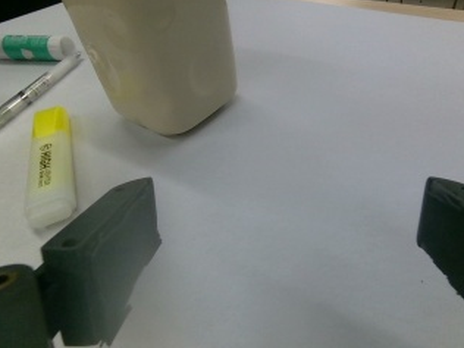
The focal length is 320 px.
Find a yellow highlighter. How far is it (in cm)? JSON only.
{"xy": [50, 190], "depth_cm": 18.0}
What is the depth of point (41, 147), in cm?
21.1
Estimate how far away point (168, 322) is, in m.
0.137
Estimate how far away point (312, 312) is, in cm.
13.5
